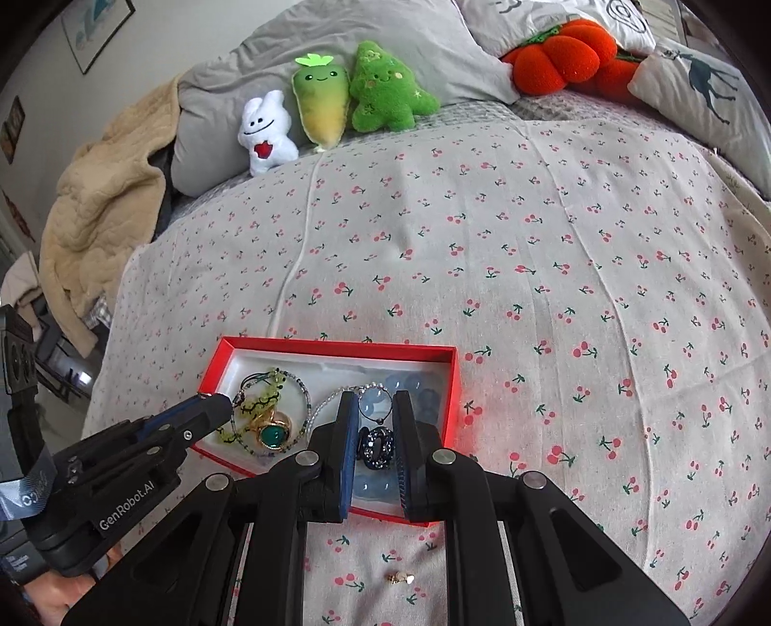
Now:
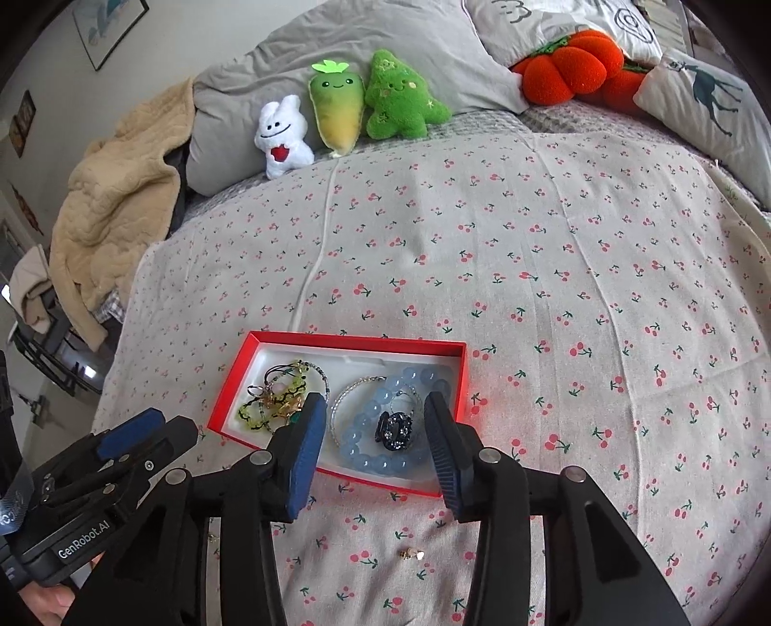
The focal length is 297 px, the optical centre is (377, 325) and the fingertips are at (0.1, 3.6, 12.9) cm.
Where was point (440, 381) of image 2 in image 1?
[427, 390]
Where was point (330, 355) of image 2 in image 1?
[306, 361]
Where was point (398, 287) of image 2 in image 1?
[382, 285]
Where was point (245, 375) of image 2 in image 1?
[218, 384]
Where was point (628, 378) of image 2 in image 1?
[637, 380]
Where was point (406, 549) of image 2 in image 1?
[395, 573]
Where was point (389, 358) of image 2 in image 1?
[369, 365]
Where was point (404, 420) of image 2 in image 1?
[386, 435]
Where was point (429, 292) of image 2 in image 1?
[415, 289]
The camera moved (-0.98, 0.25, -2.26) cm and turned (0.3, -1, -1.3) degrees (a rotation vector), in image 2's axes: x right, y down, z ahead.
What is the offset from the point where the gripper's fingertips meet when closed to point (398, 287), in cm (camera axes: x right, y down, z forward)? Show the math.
Match in image 1: (382, 285)
Lens distortion: small
With the camera's turn undone = (382, 285) rotated by (-0.3, 1, 1.3) degrees = (388, 287)
Shift in x = 388 - 398 = -10 px
Pixels from centre = 388 - 377 = 11 px
Depth = (focal length * move right - pixels from centre * move ahead) / shift = (297 * (-0.98) - 11 * (-2.26)) / (-10) = (-291.06 - (-24.86)) / (-10) = -266.2 / (-10) = 26.6 cm
Right of the camera = (x - centre x) * depth / focal length = (398 - 377) * 26.6 / 297 = 1.9 cm
Down from the camera = (y - centre y) * depth / focal length = (287 - 325) * 26.6 / 297 = -3.4 cm
From the fingertips = (right, down, depth) - fingertips = (1.9, -3.4, 26.6) - (0.1, 3.6, 12.9) = (1.8, -7.0, 13.7) cm
Is that point where the fingertips would close? no
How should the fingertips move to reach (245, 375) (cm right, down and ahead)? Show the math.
Match in image 1: (218, 384)
Lens distortion: too large to triangulate
Depth by eye ≈ 23.0 cm
Right of the camera ≈ -11.2 cm
Down from the camera ≈ 4.2 cm
From the fingertips = (right, down, depth) - fingertips = (-11.2, 4.2, 23.0) - (0.1, 3.6, 12.9) = (-11.3, 0.6, 10.1) cm
Is that point where the fingertips would close? no
